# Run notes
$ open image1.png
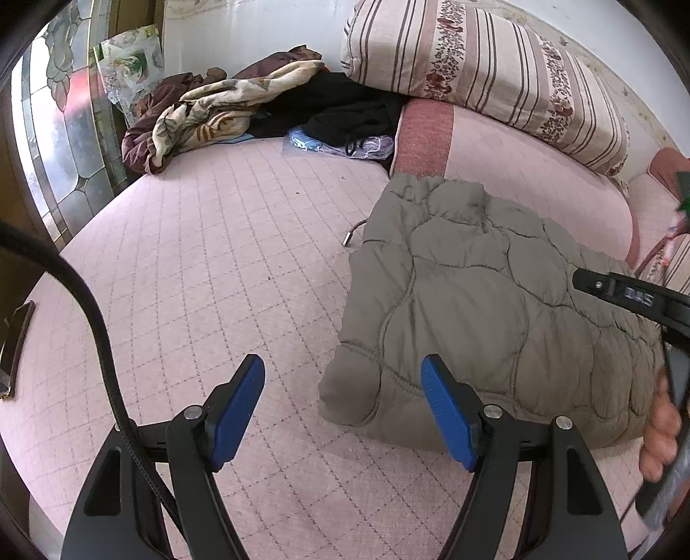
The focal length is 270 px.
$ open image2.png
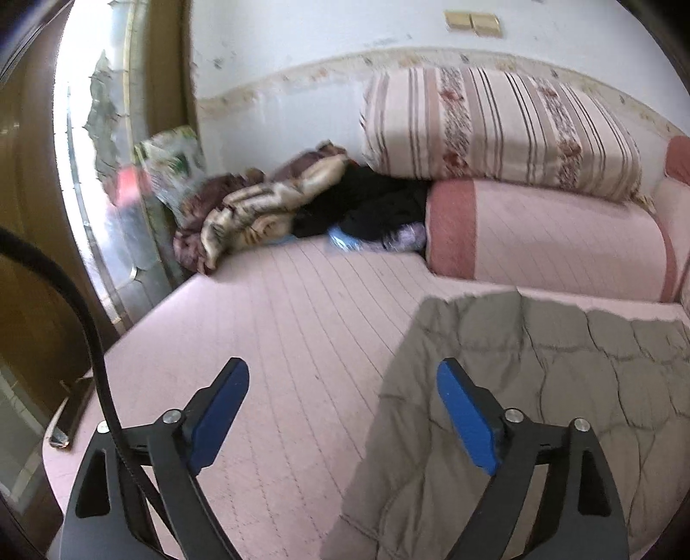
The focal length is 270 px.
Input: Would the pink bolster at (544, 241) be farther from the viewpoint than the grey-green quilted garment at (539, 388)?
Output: Yes.
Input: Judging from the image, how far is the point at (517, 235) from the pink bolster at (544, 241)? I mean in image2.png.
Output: About 6.7 centimeters.
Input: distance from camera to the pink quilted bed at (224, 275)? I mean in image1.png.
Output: About 28.6 centimeters.
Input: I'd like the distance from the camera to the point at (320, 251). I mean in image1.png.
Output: About 33.3 centimeters.
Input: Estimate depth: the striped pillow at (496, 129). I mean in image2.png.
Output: About 42.9 centimeters.
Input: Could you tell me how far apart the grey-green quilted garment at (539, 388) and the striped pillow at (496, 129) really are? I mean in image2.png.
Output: About 53.5 centimeters.
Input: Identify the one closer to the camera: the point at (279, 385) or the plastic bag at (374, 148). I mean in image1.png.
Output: The point at (279, 385).
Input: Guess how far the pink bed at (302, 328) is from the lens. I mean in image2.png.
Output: About 41.4 centimeters.
